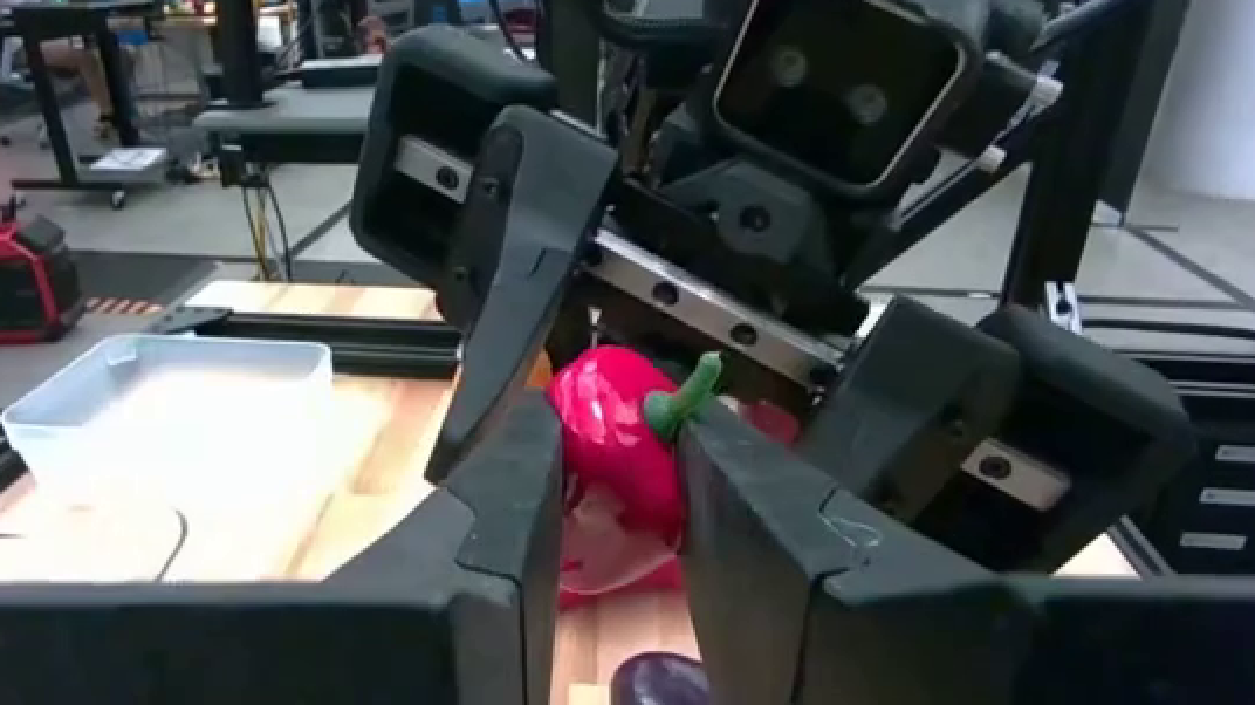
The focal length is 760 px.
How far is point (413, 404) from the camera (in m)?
0.61
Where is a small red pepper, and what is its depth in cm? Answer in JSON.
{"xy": [621, 408], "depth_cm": 9.7}
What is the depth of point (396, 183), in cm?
19.4
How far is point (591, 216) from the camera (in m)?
0.15
